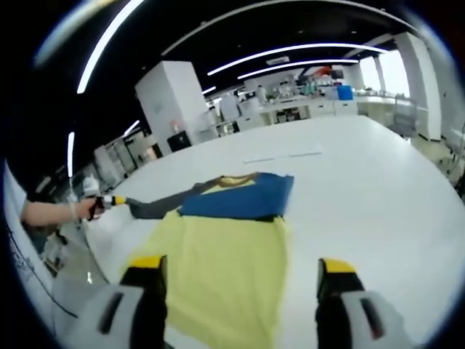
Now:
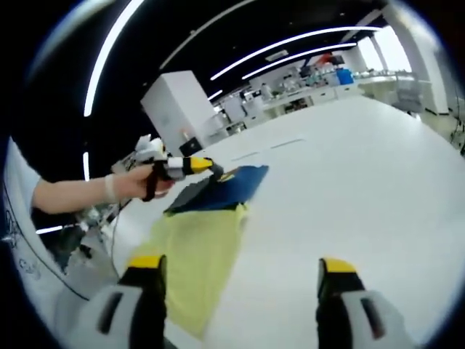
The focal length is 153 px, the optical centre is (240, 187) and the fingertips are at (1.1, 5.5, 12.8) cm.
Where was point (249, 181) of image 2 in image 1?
[280, 192]
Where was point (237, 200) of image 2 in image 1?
[274, 212]
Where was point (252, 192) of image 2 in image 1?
[285, 204]
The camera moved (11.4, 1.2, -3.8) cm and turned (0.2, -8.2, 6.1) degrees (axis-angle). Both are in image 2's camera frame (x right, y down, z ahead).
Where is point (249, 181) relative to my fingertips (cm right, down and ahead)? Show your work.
In image 1: (280, 192)
Lens distortion: small
Corrected for the turn = (280, 192) rotated by (-0.2, 8.2, -6.1) degrees = (305, 187)
Shift in x = 305 − 249 = 56 px
Pixels from centre = 305 − 240 = 65 px
Depth = (focal length × move right − pixels from centre × move ahead) / shift = (153 × 11.4 − 65 × (-3.8)) / 56 = (1744.2 − (-247)) / 56 = 1991.2 / 56 = 35.6 cm
Right of the camera = (x − centre x) × depth / focal length = (249 − 240) × 35.6 / 153 = 2.1 cm
Down from the camera = (y − centre y) × depth / focal length = (181 − 187) × 35.6 / 153 = -1.4 cm
Offset = (right, down, depth) − fingertips = (2.1, -1.4, 35.6) − (1.1, 5.5, 12.8) = (1.0, -6.9, 22.8) cm
Would closing now pinch that exact spot? no
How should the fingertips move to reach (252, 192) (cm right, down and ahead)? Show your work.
In image 1: (285, 204)
Lens distortion: small
Corrected for the turn = (285, 204) rotated by (-0.2, 8.2, -6.1) degrees = (312, 199)
Shift in x = 312 − 252 = 60 px
Pixels from centre = 312 − 240 = 72 px
Depth = (focal length × move right − pixels from centre × move ahead) / shift = (153 × 11.4 − 72 × (-3.8)) / 60 = (1744.2 − (-273.6)) / 60 = 2017.8 / 60 = 33.6 cm
Right of the camera = (x − centre x) × depth / focal length = (252 − 240) × 33.6 / 153 = 2.6 cm
Down from the camera = (y − centre y) × depth / focal length = (192 − 187) × 33.6 / 153 = 1.1 cm
Offset = (right, down, depth) − fingertips = (2.6, 1.1, 33.6) − (1.1, 5.5, 12.8) = (1.5, -4.4, 20.8) cm
Would closing now pinch that exact spot? no
